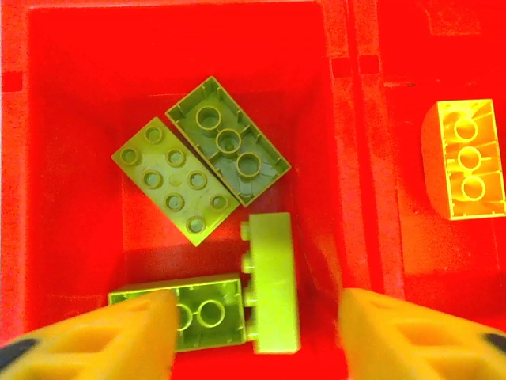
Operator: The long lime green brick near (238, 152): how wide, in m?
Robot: about 0.031 m
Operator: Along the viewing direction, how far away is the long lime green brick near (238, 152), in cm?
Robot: about 16.0 cm
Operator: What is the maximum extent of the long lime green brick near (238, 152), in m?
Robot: about 0.062 m
